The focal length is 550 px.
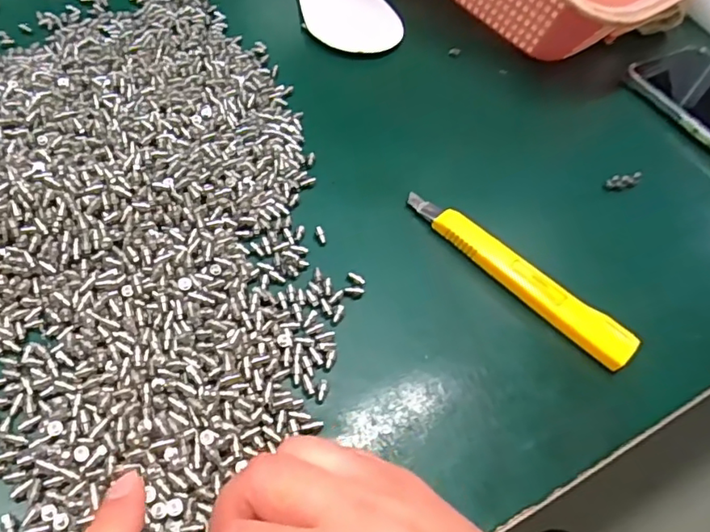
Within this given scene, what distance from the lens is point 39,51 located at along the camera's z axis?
0.339 meters

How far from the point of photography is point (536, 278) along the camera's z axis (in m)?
0.314

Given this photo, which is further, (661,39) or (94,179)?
(661,39)

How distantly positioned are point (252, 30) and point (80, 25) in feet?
0.416

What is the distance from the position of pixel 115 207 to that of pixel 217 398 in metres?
0.114

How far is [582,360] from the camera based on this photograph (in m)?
0.307

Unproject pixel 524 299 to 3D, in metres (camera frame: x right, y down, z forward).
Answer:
(0.084, 0.017, 0.312)

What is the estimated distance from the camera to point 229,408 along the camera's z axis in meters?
0.239

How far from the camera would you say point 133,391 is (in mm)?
229

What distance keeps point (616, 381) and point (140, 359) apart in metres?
0.230

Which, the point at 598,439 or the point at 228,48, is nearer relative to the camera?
the point at 598,439

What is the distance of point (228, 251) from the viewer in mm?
285

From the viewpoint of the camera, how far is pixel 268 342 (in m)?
0.264

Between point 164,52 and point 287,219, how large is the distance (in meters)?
0.163

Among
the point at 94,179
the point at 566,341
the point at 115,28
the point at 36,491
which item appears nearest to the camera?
the point at 36,491

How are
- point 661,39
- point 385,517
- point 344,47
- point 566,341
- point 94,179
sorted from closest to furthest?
point 385,517
point 94,179
point 566,341
point 344,47
point 661,39

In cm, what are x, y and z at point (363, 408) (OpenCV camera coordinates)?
(0.1, 6.5, 26.4)

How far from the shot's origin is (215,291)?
0.271 meters

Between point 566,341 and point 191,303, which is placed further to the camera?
point 566,341

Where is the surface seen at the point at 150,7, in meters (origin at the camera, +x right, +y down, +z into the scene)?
(-0.155, -0.197, 0.388)

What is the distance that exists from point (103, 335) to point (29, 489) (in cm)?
7.0

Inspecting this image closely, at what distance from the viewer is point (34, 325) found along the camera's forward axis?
0.787 feet

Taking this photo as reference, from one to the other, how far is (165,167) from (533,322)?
213 mm
